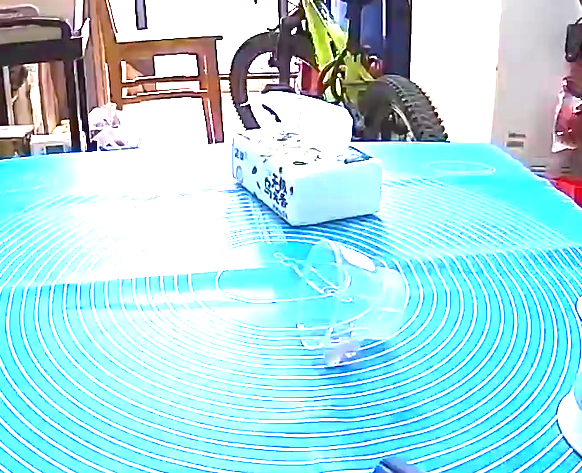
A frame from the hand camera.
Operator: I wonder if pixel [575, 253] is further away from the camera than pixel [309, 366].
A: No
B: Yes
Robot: B: Yes
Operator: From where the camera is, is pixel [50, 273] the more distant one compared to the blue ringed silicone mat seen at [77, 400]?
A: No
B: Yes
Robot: B: Yes
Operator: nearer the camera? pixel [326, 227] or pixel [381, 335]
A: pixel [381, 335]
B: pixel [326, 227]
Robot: A: pixel [381, 335]
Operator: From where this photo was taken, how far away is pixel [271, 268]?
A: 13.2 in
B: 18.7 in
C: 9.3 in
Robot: B: 18.7 in
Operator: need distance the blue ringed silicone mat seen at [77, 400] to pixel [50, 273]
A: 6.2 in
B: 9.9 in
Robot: A: 6.2 in
